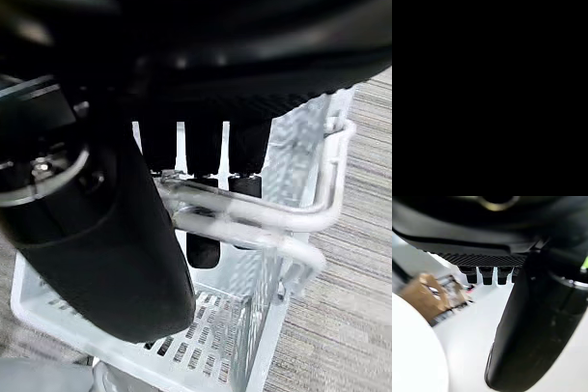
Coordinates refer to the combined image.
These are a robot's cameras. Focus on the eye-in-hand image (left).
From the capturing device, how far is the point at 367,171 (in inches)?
29.82

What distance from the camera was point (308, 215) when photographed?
93 mm

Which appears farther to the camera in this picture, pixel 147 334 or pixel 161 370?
pixel 161 370

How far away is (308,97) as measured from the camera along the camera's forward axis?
6.6cm

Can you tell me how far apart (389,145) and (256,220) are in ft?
2.836

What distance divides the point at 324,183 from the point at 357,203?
2.258ft

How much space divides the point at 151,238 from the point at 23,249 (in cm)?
2.8

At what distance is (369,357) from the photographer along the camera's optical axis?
56.4 cm

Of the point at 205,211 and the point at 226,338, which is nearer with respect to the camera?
the point at 205,211

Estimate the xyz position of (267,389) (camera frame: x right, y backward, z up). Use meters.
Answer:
(0.134, -0.540, -0.368)

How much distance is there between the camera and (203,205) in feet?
0.300

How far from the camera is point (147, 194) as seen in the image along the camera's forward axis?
67mm

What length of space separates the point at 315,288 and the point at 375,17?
66.1 cm

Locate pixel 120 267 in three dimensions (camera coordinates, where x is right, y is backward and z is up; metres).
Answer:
(-0.018, -0.068, -0.017)

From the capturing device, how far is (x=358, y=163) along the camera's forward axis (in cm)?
76.9

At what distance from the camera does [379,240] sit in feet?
2.207

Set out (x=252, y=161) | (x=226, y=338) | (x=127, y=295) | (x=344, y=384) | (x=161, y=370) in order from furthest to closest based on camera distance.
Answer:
(x=344, y=384), (x=226, y=338), (x=161, y=370), (x=252, y=161), (x=127, y=295)

